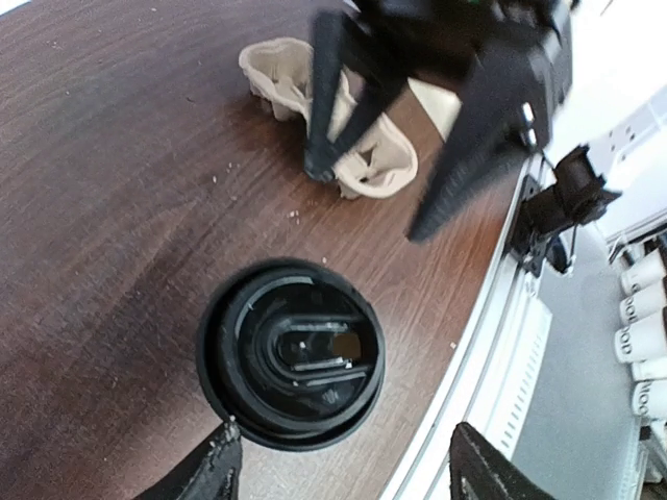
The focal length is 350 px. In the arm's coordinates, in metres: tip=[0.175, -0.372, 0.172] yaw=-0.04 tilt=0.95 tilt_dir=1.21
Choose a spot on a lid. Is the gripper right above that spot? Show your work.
Lid: pixel (290, 346)
Going straight down, the gripper lands at: (305, 435)
Gap right in the picture: about -0.008 m
Gap up in the picture: about 0.036 m
Picture right, in the arm's axes = (cos(yaw), sin(yaw)) = (cos(-0.04), sin(-0.04)) = (0.999, -0.040)
Picture up, in the arm's axes = (-sin(yaw), cos(yaw)) = (0.040, 0.999)
Move = gap right * picture right + gap up * picture up = -0.008 * (0.999, -0.040) + 0.036 * (0.040, 0.999) = (-0.007, 0.036) m
Target = tip + move = (0.175, -0.372) + (-0.007, 0.036) = (0.168, -0.336) m
Distance to move = sqrt((-0.007)^2 + 0.036^2) = 0.037 m
Lined up (within 0.02 m)? 0.037 >= 0.02, so no
